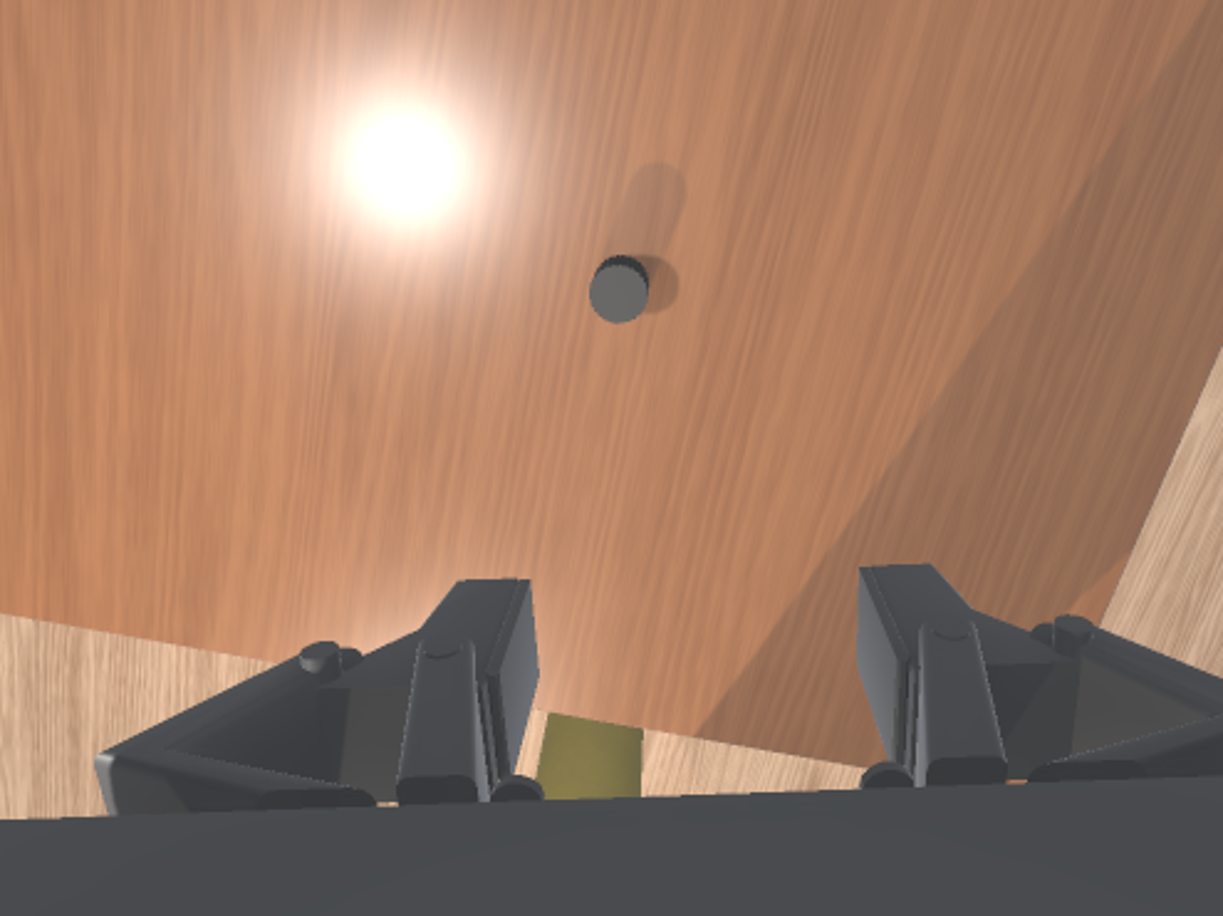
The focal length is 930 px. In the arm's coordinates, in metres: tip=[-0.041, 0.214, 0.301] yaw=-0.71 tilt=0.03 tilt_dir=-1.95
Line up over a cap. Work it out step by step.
Cap: at (620, 288)
Going straight down, the gripper lands at: (676, 266)
Gap right in the image: about -0.026 m
Gap up in the image: about -0.004 m
Image right, in the arm's axes = (cos(yaw), sin(yaw)) = (cos(-0.71), sin(-0.71)) = (0.758, -0.652)
Image up, in the arm's axes = (-sin(yaw), cos(yaw)) = (0.652, 0.758)
Move = gap right * image right + gap up * image up = -0.026 * (0.758, -0.652) + (-0.004) * (0.652, 0.758) = (-0.022, 0.014) m
Target = tip + move = (-0.041, 0.214) + (-0.022, 0.014) = (-0.063, 0.228) m
Length of the move = sqrt((-0.022)^2 + 0.014^2) = 0.026 m
Lined up already (within 0.02 m)? 0.026 >= 0.02, so no
